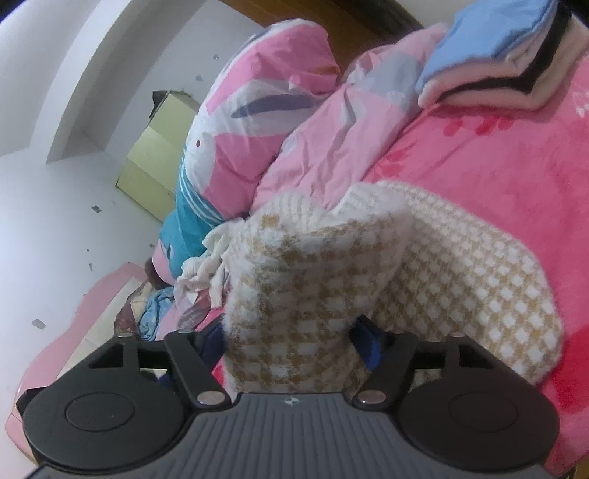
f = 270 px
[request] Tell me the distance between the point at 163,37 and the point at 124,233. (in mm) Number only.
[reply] 1932
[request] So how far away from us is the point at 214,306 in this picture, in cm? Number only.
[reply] 83.7
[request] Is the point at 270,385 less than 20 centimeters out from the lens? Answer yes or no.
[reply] yes
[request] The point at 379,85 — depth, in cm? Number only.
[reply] 51.9
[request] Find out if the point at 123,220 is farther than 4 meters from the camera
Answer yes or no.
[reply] no
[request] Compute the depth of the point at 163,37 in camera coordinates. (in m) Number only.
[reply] 1.808
